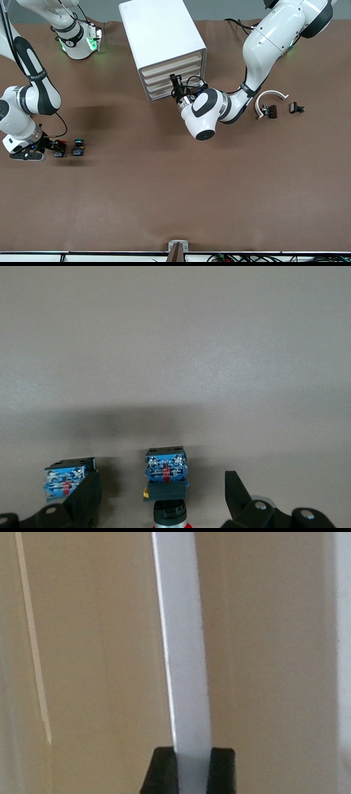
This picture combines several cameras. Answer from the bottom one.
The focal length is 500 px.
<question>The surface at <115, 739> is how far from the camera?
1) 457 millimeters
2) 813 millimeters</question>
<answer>1</answer>
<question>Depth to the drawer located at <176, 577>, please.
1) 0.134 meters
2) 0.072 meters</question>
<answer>1</answer>
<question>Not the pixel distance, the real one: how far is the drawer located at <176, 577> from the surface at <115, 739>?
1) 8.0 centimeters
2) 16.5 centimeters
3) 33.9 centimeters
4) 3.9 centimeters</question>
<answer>3</answer>
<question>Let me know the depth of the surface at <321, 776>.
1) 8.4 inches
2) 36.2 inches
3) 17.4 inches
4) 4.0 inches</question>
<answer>1</answer>
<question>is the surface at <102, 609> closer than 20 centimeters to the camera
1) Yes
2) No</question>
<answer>2</answer>
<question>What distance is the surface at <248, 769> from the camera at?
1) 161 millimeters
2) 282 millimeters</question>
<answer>2</answer>
